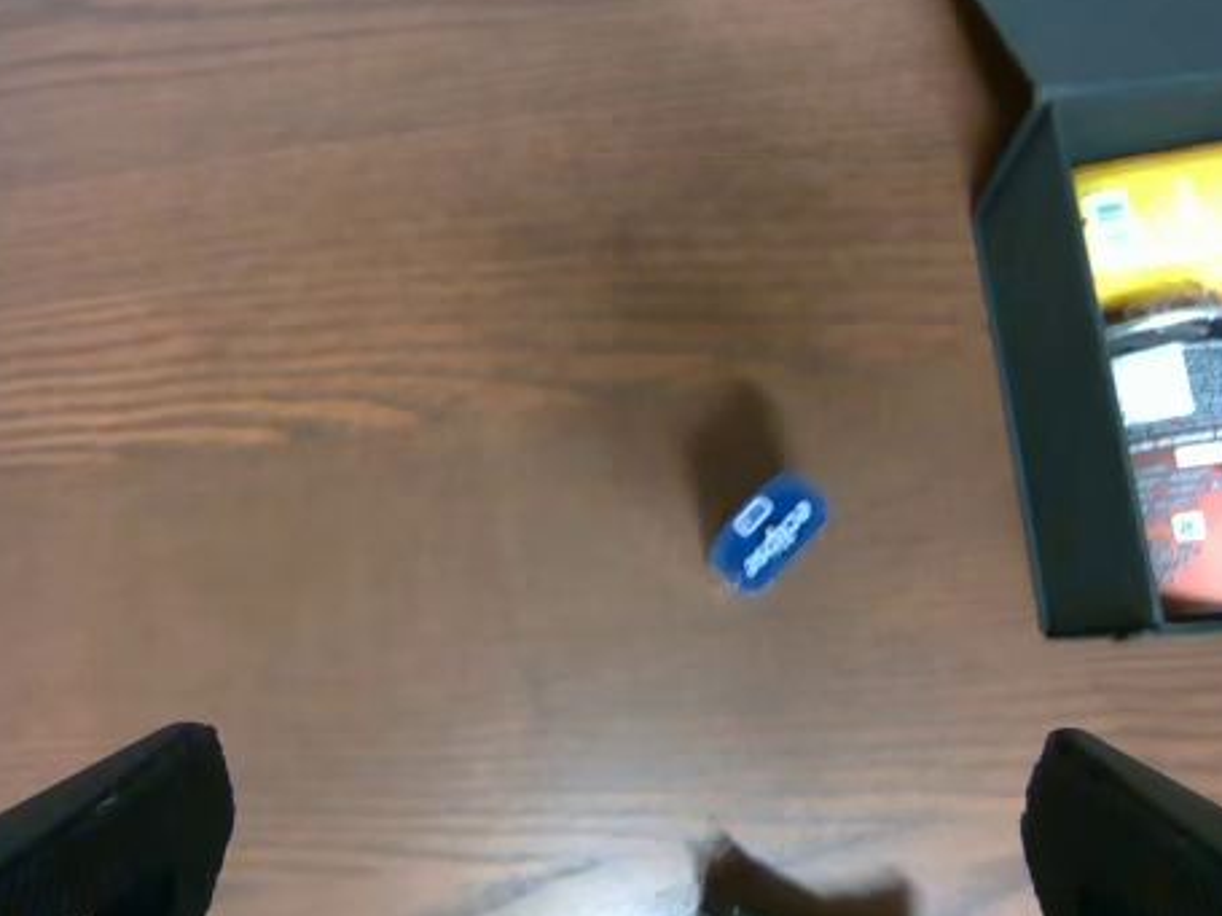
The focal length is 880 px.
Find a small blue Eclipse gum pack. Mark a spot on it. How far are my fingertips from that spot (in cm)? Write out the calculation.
Where the fingertips would meet: at (610, 773), depth ≈ 9.5 cm
Small blue Eclipse gum pack: at (782, 517), depth ≈ 27.3 cm
Forward = object depth - fingertip depth = 27.3 - 9.5 = 17.8 cm
Right of the fingertips ≈ 5.2 cm
Down from the fingertips ≈ -1.7 cm
Distance = √(forward² + right² + down²) = √(17.8² + 5.2² + (-1.7)²) = 18.6 cm
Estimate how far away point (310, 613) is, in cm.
36.1
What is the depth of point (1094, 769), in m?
0.081
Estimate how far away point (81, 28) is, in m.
0.436
